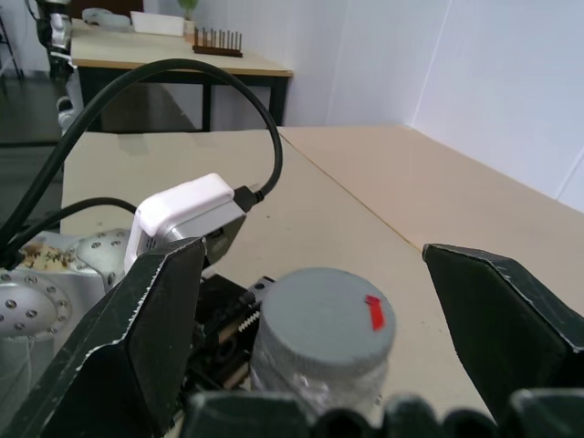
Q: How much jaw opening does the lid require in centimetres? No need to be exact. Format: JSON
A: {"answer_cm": 5}
